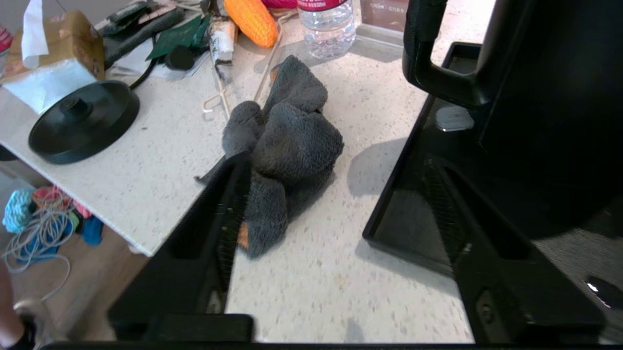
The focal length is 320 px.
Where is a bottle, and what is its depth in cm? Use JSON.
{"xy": [325, 15], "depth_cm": 34.3}
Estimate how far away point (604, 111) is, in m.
0.186
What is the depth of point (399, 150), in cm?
28.6
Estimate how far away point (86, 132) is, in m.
0.369
